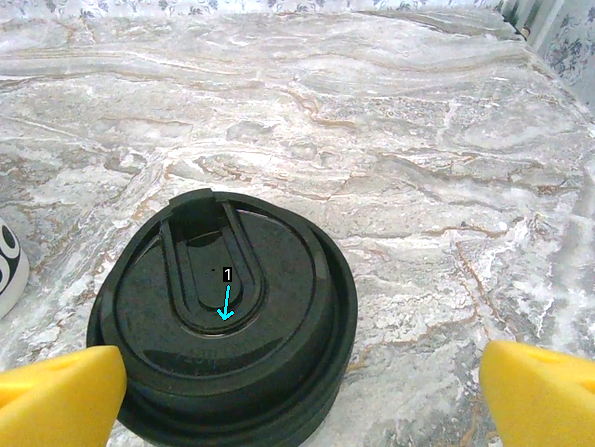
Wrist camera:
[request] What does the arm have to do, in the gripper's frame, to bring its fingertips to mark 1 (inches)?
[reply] left: 0.9 / up: 0.1 / forward: 0.5
